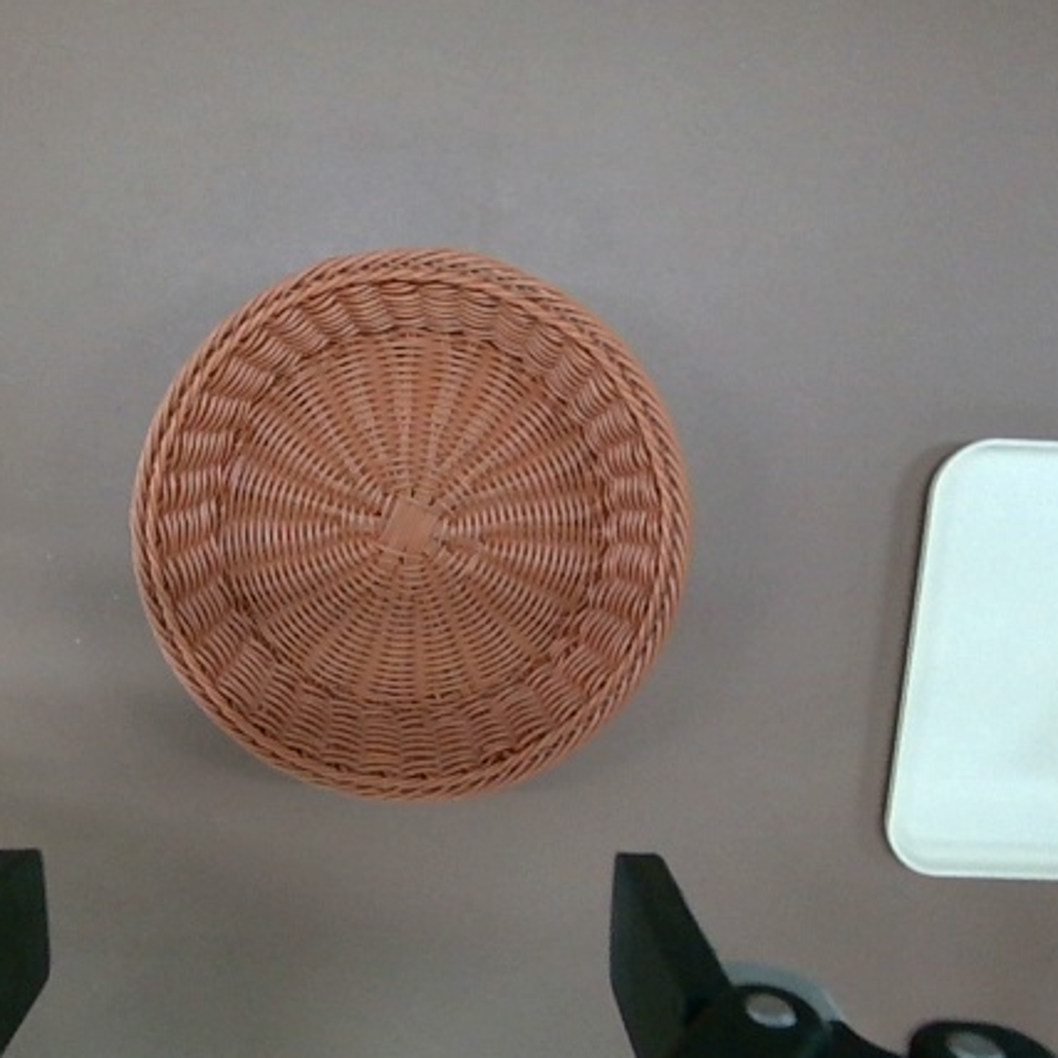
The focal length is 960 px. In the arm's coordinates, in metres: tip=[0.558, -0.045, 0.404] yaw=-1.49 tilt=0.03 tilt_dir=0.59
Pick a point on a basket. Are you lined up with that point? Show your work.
Basket: at (412, 521)
Where the gripper would land: (394, 557)
Gap right in the image ≈ 0.010 m
Gap up in the image ≈ 0.021 m
Image right, in the arm's axes = (cos(yaw), sin(yaw)) = (cos(-1.49), sin(-1.49)) = (0.081, -0.997)
Image up, in the arm's axes = (-sin(yaw), cos(yaw)) = (0.997, 0.081)
Move = gap right × image right + gap up × image up = 0.010 × (0.081, -0.997) + 0.021 × (0.997, 0.081) = (0.022, -0.008) m
Goal = tip + move = (0.558, -0.045) + (0.022, -0.008) = (0.580, -0.053) m
Length of the move = √(0.022² + (-0.008)²) = 0.023 m
Lined up (within 0.02 m)? 0.023 ≥ 0.02, so no
